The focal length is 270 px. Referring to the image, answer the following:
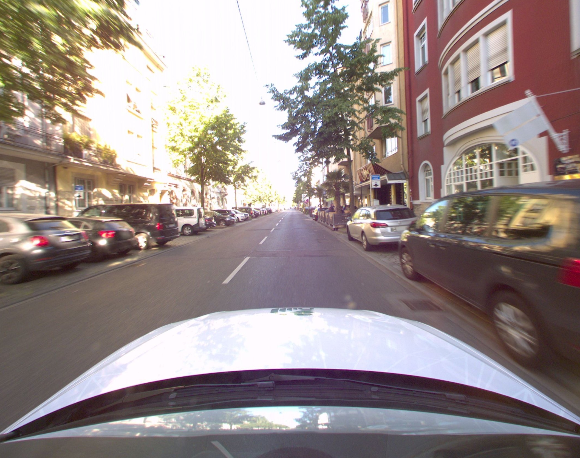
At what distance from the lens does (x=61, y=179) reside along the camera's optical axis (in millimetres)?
14265

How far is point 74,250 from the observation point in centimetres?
692

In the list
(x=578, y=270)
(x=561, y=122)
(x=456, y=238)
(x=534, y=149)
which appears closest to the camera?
(x=578, y=270)

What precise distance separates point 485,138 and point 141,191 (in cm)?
2306

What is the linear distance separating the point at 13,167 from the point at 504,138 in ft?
61.5

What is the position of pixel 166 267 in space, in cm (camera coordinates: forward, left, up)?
(731, 335, -102)

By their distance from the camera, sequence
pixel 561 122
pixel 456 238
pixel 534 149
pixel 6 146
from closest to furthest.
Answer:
pixel 456 238, pixel 561 122, pixel 534 149, pixel 6 146

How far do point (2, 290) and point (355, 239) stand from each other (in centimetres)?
1051

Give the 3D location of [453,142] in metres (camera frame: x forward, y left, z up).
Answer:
(11.52, -7.23, 3.81)

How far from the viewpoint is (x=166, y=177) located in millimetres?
26026

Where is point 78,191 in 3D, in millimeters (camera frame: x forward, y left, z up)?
(14374, 11604, 2043)

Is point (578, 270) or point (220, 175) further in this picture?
point (220, 175)

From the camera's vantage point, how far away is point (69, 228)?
6937 millimetres

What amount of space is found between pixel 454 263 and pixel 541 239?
134 centimetres

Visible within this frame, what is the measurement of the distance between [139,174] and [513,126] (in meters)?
21.8

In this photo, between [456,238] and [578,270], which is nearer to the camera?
[578,270]

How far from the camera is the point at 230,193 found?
5310 cm

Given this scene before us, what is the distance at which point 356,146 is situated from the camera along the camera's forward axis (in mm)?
15261

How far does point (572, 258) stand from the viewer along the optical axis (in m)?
2.08

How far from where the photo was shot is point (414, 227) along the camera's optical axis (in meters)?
4.94

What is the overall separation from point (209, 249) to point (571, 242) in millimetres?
9687

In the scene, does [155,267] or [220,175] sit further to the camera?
[220,175]

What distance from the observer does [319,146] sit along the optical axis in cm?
1383
